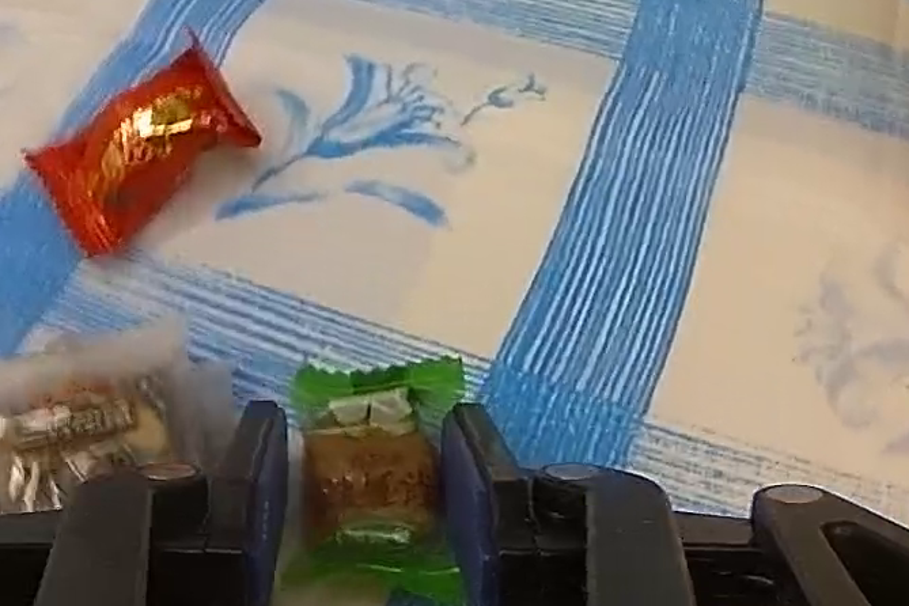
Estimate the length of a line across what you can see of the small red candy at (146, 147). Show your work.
True span ≈ 4.4 cm
Edges: (58, 211), (228, 89)
Apparent span = √((228 - 58)² + (211 - 89)²) = 209 px
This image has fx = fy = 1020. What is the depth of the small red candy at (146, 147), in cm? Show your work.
Depth = focal length × true span / apparent span = 1020 × 4.4 / 209 = 21.5 cm
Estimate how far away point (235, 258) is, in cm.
20.4
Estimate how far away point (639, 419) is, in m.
0.172
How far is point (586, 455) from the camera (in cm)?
16.9
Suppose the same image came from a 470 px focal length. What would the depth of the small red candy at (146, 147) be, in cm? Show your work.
Depth = focal length × true span / apparent span = 470 × 4.4 / 209 = 9.9 cm
